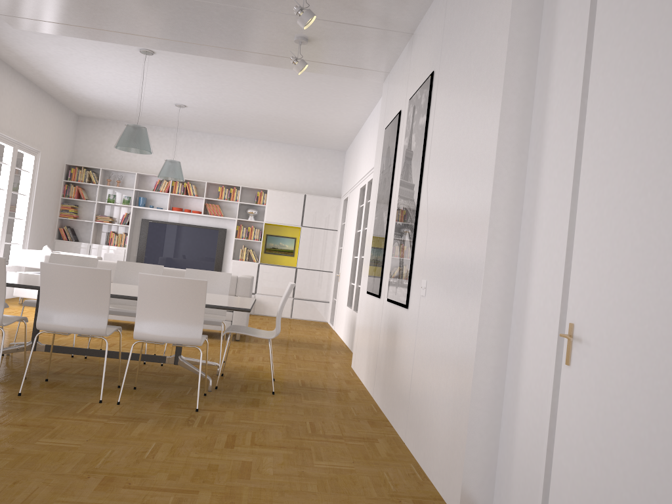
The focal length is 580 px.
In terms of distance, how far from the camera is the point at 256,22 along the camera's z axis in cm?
549

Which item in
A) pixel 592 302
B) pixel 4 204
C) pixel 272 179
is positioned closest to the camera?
pixel 592 302

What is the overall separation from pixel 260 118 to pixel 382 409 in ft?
21.5

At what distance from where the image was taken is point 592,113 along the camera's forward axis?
2.25 metres

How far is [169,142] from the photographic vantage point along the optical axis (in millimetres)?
11688

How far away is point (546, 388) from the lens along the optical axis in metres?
2.39

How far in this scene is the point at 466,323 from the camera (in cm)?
297

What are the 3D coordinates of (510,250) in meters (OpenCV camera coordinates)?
(0.85, 0.05, 2.83)

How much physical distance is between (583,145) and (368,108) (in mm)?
6549

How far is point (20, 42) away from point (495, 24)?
6.71 m

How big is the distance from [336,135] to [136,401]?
7.30m

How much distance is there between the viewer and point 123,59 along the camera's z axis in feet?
25.0

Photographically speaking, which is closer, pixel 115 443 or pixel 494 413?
pixel 494 413

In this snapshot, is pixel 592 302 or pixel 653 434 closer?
pixel 653 434

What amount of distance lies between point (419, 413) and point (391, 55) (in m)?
3.74

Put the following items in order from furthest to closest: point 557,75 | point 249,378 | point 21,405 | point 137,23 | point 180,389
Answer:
point 137,23, point 249,378, point 180,389, point 21,405, point 557,75

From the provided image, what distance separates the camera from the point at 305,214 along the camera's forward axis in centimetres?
1153

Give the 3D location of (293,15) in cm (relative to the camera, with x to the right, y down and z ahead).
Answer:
(-38, -202, 524)

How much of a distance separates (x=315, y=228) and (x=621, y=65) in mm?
9593

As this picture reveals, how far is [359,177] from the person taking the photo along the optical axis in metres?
9.35

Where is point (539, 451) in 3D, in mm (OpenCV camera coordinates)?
(835, 869, 2393)

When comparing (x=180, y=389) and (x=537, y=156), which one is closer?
(x=537, y=156)

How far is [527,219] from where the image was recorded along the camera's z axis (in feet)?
9.12
